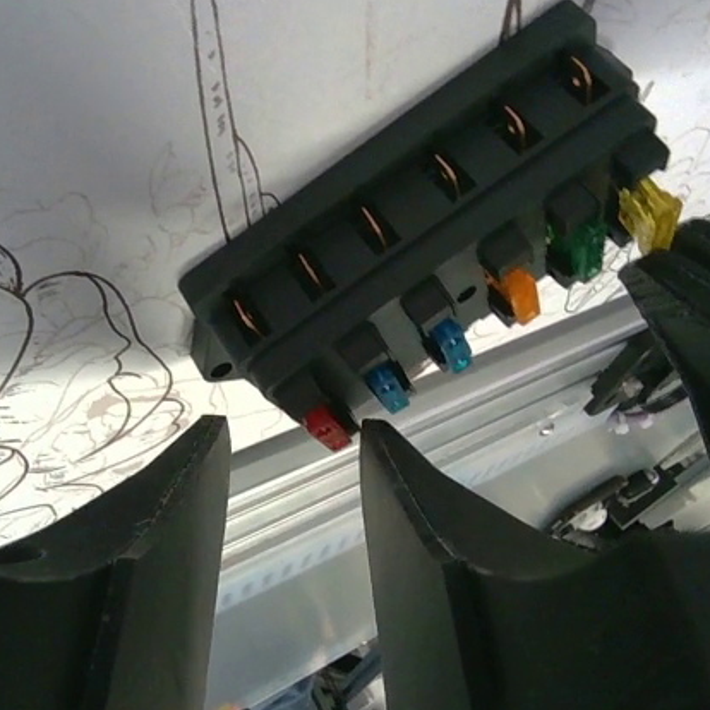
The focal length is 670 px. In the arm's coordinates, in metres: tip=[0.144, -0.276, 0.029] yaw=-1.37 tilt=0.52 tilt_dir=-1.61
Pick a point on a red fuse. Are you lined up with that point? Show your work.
Red fuse: at (328, 427)
Spot straight below the gripper: (237, 369)
Error right in the picture ~ 0.007 m
Error up in the picture ~ 0.015 m (as if seen from straight overhead; perspective puts the point's pixel below the landing spot)
Picture right, in the arm's axes = (cos(yaw), sin(yaw)) = (cos(-1.37), sin(-1.37)) = (0.199, -0.980)
Picture up, in the arm's axes = (-sin(yaw), cos(yaw)) = (0.980, 0.199)
Move = error right * picture right + error up * picture up = 0.007 * (0.199, -0.980) + 0.015 * (0.980, 0.199) = (0.016, -0.004) m
Goal = tip + move = (0.144, -0.276) + (0.016, -0.004) = (0.160, -0.280) m
Length of the move = sqrt(0.016**2 + (-0.004)**2) = 0.016 m
Lined up (within 0.02 m)? 0.016 < 0.02, so yes
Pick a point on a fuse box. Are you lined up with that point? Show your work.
Fuse box: at (438, 210)
Spot straight below the gripper: (237, 369)
Error right in the picture ~ 0.041 m
Error up in the picture ~ 0.044 m
Picture right, in the arm's axes = (cos(yaw), sin(yaw)) = (cos(-1.37), sin(-1.37)) = (0.199, -0.980)
Picture up, in the arm's axes = (-sin(yaw), cos(yaw)) = (0.980, 0.199)
Move = error right * picture right + error up * picture up = 0.041 * (0.199, -0.980) + 0.044 * (0.980, 0.199) = (0.051, -0.031) m
Goal = tip + move = (0.144, -0.276) + (0.051, -0.031) = (0.195, -0.307) m
Length of the move = sqrt(0.051**2 + (-0.031)**2) = 0.060 m
Lined up (within 0.02 m)? 0.060 >= 0.02, so no
